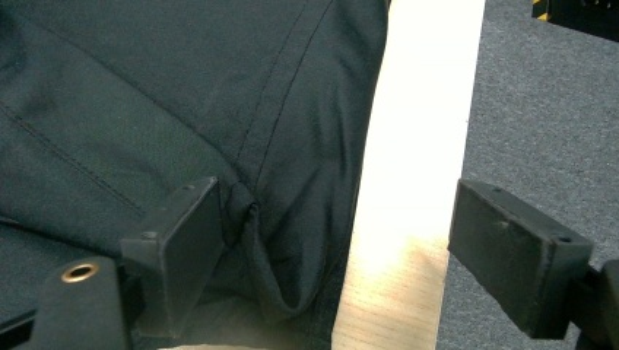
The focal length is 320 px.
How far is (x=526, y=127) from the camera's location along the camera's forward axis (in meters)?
0.912

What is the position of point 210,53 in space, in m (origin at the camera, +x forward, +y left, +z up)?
(0.136, 0.042, 0.052)

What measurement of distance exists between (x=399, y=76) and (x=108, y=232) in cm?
12.4

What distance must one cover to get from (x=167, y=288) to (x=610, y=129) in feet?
4.179

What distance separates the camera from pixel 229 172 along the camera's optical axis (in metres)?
0.108

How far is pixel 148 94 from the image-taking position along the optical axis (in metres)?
0.129

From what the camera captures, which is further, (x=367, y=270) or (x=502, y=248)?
(x=367, y=270)

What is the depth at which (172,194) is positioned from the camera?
0.079 meters

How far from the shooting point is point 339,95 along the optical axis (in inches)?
5.05

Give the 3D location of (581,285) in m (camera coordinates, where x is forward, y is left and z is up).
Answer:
(0.061, -0.053, -0.021)

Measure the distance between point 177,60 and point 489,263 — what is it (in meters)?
0.135

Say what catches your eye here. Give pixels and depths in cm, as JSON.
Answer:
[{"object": "cloth", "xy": [263, 255], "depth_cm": 8.8}, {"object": "grey carpet", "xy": [540, 110], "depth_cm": 93.7}]

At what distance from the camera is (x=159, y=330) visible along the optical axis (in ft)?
0.209

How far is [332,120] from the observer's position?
0.409 ft

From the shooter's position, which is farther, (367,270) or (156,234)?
(367,270)

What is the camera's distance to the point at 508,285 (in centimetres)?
7.1

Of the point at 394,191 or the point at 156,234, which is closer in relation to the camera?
the point at 156,234

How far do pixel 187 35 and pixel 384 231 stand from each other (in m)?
0.117
